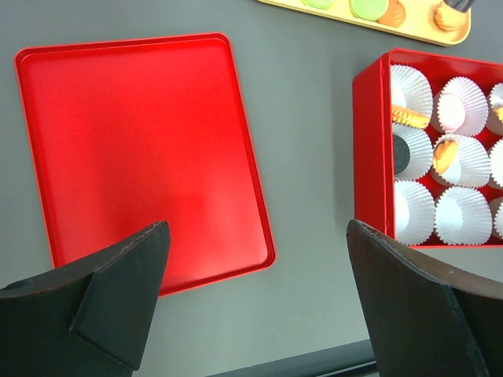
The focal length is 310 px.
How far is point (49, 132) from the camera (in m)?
0.28
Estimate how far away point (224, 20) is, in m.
0.33
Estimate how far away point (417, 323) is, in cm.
8.3
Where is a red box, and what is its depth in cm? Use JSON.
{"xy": [372, 133], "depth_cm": 31.8}
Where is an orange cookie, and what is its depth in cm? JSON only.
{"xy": [394, 17], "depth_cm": 37.1}
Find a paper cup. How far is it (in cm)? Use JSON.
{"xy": [464, 219], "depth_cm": 35.6}
